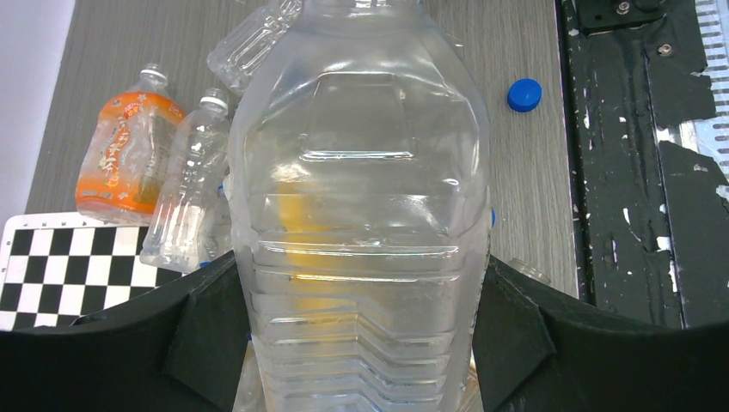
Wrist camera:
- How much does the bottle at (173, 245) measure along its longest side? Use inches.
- 8.0in
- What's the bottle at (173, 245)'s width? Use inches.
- 2.1in
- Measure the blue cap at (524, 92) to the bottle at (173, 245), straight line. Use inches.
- 14.9in
